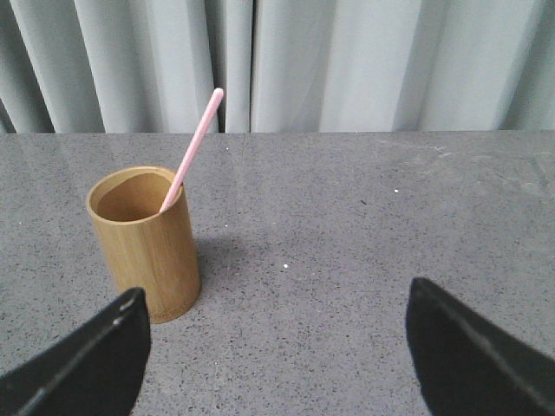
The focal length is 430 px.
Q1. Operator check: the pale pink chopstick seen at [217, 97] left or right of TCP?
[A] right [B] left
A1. [B] left

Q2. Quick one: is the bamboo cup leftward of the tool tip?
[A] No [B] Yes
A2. [B] Yes

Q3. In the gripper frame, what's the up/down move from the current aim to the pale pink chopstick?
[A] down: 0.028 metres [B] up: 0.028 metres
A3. [B] up: 0.028 metres

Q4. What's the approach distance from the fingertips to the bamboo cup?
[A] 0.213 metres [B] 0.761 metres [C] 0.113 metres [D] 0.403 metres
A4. [A] 0.213 metres

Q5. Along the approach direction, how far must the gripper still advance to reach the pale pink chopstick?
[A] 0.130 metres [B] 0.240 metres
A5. [B] 0.240 metres

